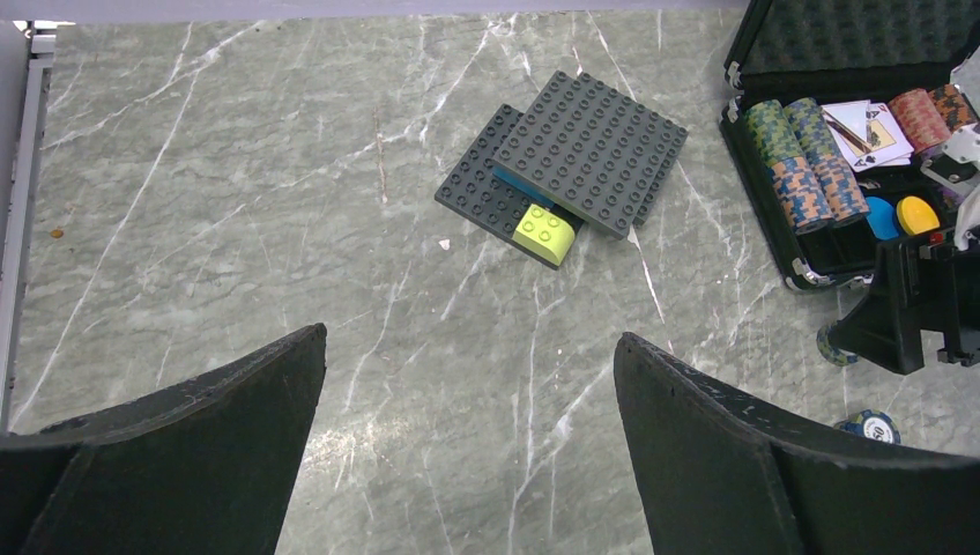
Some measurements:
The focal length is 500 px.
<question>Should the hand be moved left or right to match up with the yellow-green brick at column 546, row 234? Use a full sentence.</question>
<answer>Horizontally, the yellow-green brick at column 546, row 234 is offset from the gripper to the right.</answer>
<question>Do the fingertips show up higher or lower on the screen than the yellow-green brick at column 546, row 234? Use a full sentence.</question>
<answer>The fingertips are lower in the image.</answer>
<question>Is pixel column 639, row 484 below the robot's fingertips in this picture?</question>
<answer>Yes.</answer>
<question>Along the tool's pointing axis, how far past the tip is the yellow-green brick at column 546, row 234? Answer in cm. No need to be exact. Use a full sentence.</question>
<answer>The approach depth from the fingertips to the yellow-green brick at column 546, row 234 is about 22cm.</answer>
